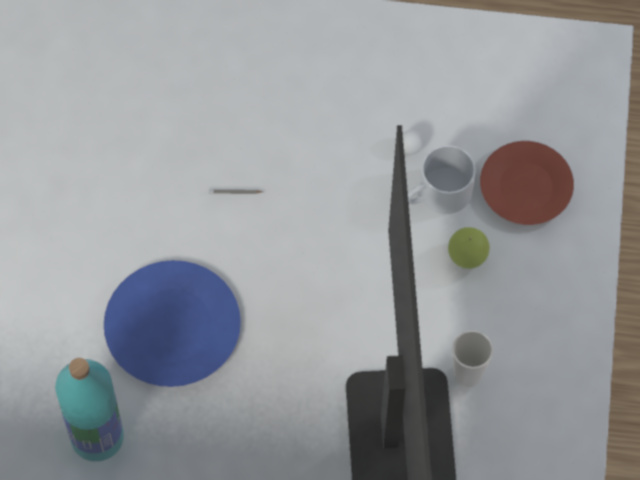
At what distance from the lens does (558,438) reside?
3.50 meters

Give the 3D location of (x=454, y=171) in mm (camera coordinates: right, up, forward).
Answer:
(233, 119, 3703)

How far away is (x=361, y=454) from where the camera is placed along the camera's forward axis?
136.97 inches

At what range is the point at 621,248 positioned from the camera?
4380 millimetres

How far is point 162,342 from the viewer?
3.57 m

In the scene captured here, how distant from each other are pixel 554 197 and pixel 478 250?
0.636 feet

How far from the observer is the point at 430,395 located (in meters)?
3.52

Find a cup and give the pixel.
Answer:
(471, 357)

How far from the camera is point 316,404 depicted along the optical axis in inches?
138.80

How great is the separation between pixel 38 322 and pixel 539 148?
0.91m

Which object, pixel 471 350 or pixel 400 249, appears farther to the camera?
pixel 471 350

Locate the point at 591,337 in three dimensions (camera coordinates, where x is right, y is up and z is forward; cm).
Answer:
(45.5, -16.3, 357.9)

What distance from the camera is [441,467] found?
347.0cm

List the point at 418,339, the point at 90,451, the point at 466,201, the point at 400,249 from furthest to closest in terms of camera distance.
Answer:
the point at 466,201 > the point at 90,451 > the point at 400,249 > the point at 418,339

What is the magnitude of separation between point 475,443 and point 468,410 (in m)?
0.06

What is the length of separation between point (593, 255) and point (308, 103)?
56.8 cm

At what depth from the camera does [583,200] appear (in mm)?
3686

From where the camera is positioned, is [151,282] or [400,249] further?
[151,282]

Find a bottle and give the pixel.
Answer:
(90, 409)
